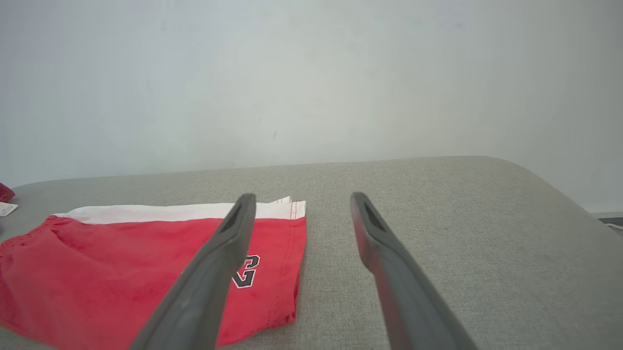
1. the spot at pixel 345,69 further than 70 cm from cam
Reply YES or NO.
NO.
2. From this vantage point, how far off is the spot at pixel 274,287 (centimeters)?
18.2 cm.
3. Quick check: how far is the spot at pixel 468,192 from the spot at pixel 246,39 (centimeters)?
44.7 cm.
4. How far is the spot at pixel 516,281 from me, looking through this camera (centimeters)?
19.5 cm.
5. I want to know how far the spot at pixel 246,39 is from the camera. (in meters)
0.441 m.
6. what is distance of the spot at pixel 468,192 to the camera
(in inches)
12.0 in.
